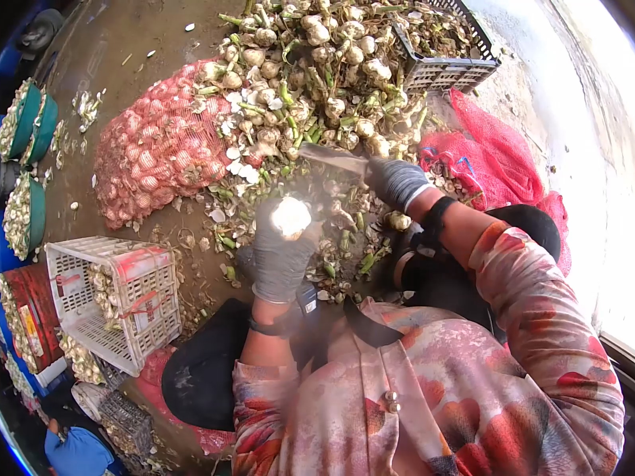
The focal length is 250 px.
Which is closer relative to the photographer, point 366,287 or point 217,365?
point 217,365

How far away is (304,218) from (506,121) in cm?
82.9

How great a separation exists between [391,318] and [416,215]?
0.532ft

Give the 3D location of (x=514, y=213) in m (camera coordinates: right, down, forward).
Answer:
(0.326, -0.043, 0.305)

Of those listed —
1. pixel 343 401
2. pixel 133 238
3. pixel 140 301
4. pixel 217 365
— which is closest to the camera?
pixel 343 401

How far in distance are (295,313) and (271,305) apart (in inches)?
1.67

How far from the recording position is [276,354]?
30.5 centimetres

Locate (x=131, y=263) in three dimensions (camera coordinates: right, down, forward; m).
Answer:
(-0.499, 0.065, 0.512)

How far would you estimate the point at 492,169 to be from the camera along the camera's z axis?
1.972 feet

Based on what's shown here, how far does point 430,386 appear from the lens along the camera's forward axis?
0.17 meters

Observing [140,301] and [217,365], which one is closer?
[217,365]

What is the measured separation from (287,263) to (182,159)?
17.47 inches

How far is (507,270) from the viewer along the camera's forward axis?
22.6 centimetres

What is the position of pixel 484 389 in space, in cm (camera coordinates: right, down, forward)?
(13.6, 12.3, 13.5)

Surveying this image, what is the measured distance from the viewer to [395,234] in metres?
0.66

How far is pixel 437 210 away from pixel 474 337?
19.0 cm

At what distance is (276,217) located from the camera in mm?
294

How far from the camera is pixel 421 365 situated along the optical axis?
0.19 metres

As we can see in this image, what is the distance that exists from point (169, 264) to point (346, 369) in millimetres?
689

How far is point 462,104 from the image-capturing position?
553 millimetres

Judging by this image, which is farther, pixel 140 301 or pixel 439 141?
pixel 439 141

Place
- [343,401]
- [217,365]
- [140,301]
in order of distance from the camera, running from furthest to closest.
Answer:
[140,301], [217,365], [343,401]

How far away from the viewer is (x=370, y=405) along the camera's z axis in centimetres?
17.7
